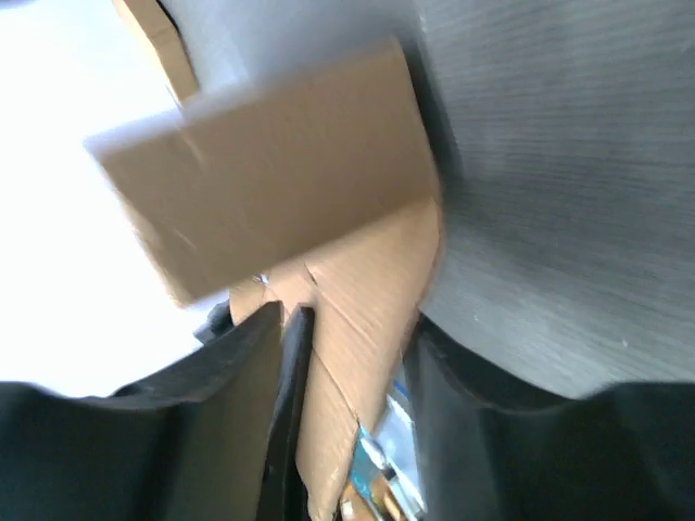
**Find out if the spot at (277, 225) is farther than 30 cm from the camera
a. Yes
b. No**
b

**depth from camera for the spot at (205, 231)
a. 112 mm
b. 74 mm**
a

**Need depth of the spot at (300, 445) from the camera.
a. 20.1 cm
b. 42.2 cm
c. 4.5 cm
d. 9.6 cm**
a

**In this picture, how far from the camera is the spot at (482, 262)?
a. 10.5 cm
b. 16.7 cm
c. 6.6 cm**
b

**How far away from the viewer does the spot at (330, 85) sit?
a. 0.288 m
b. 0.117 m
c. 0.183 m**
b

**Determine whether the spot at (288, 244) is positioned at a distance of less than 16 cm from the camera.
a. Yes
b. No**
a

